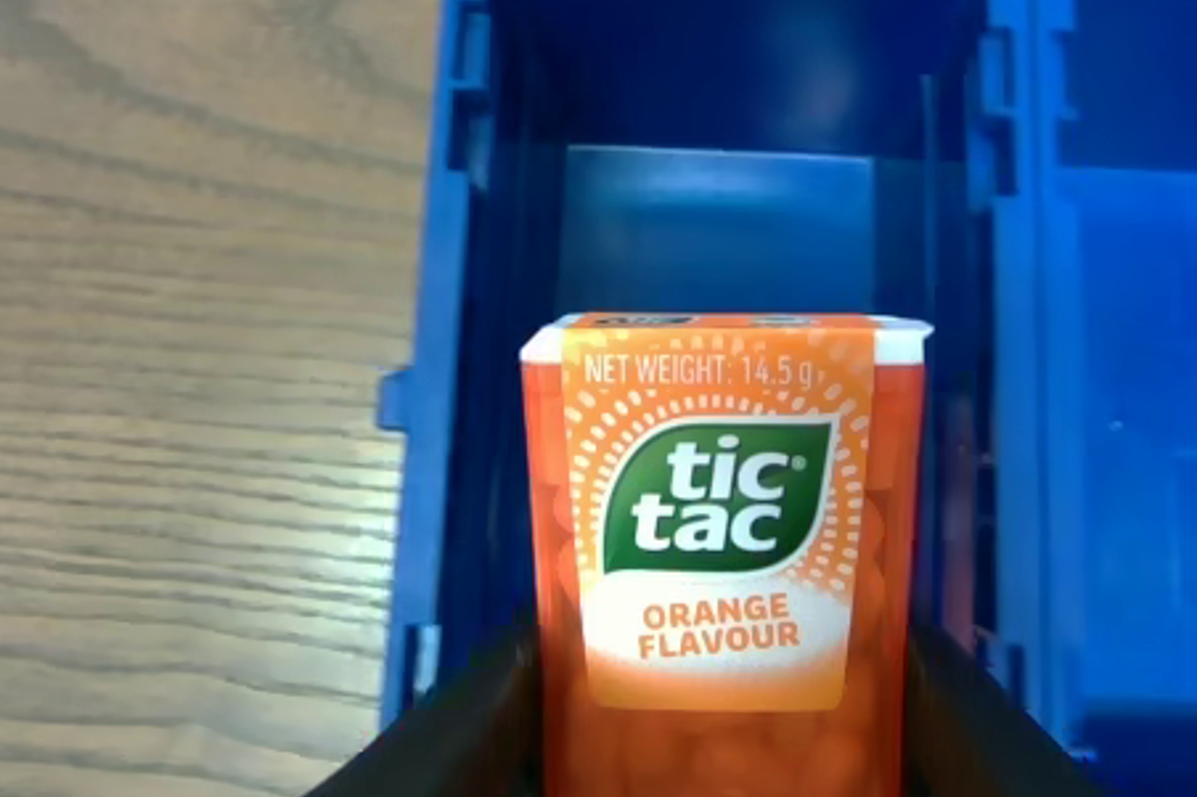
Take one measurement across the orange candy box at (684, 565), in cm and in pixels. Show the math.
Real span ≈ 3.5 cm
Opposite edges: (538, 565), (909, 565)
Span in the image = 909 − 538 = 371 px
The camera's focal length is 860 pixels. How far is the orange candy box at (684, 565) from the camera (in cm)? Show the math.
Depth = focal length × real span / span in the image = 860 × 3.5 / 371 = 8.1 cm
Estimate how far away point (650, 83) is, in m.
0.188
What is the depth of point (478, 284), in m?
0.139
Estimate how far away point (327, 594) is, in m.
0.201
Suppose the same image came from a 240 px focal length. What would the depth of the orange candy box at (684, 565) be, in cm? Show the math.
Depth = focal length × real span / span in the image = 240 × 3.5 / 371 = 2.3 cm
